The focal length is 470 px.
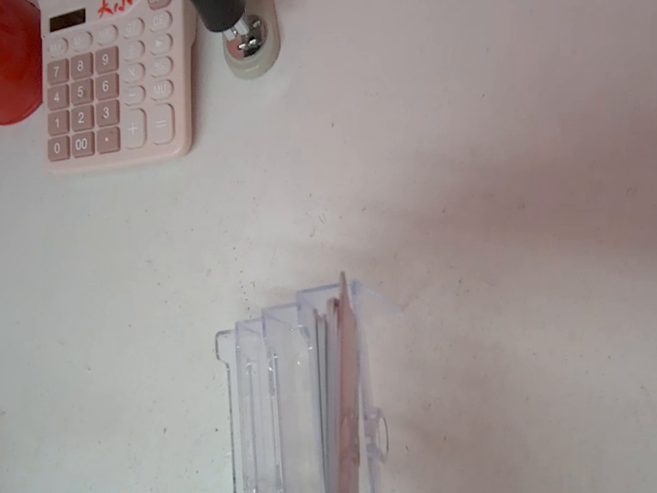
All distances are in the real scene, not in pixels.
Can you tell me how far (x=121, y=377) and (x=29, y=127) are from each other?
0.205m

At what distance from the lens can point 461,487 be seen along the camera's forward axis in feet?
0.735

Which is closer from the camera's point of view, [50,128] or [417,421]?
[417,421]

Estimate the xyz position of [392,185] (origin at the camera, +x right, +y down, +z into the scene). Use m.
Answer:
(0.035, -0.031, 0.269)

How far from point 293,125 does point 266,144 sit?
0.79 inches

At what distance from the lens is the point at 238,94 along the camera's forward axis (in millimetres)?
315

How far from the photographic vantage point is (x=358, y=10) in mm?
300

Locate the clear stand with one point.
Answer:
[267,436]

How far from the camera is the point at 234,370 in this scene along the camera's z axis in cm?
27.6

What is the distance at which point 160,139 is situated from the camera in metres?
0.309

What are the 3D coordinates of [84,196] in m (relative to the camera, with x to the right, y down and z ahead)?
(-0.174, -0.032, 0.340)

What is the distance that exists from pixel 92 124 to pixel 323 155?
0.164m

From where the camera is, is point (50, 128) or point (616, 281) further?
point (50, 128)

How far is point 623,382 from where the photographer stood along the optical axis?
0.213 meters

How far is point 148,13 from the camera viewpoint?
0.320 metres

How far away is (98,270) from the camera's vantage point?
32.3 cm

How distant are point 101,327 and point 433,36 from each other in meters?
0.269

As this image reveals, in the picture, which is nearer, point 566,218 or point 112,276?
point 566,218
